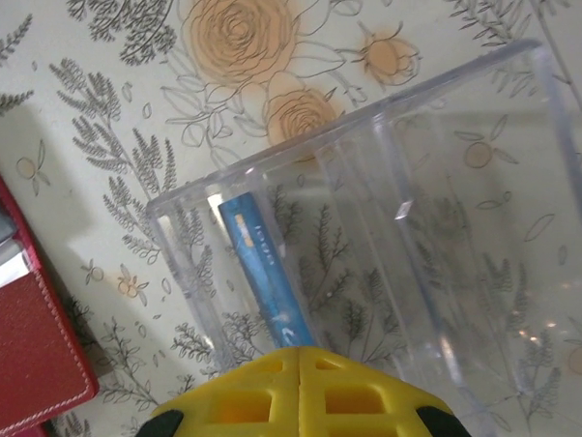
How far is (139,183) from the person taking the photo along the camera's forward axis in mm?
152

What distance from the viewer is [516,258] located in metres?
0.14

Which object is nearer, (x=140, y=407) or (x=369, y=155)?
(x=369, y=155)

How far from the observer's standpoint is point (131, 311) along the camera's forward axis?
16.0cm

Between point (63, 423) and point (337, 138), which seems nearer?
point (337, 138)

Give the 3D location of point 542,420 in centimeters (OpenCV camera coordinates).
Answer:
(10.1, 8.1, 14.9)

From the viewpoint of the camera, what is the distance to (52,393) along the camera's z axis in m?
0.16

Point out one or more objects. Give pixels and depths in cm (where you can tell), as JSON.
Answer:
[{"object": "card holder", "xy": [25, 362], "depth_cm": 15.7}, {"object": "blue card", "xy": [268, 280]}, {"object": "clear box", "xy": [436, 184]}]

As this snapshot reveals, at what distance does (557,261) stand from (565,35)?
8.0 cm

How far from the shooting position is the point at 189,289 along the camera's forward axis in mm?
156

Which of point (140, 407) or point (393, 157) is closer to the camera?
point (393, 157)

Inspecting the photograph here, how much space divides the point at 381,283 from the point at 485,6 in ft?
0.35

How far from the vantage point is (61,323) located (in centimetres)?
15.3

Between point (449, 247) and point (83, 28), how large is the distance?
0.16 metres

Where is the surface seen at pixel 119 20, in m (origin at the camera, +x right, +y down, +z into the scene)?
(-0.065, -0.075, 0.144)

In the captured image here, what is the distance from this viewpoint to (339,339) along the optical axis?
15.2cm

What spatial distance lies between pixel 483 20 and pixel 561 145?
52 millimetres

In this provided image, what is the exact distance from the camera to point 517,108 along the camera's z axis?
13.4cm
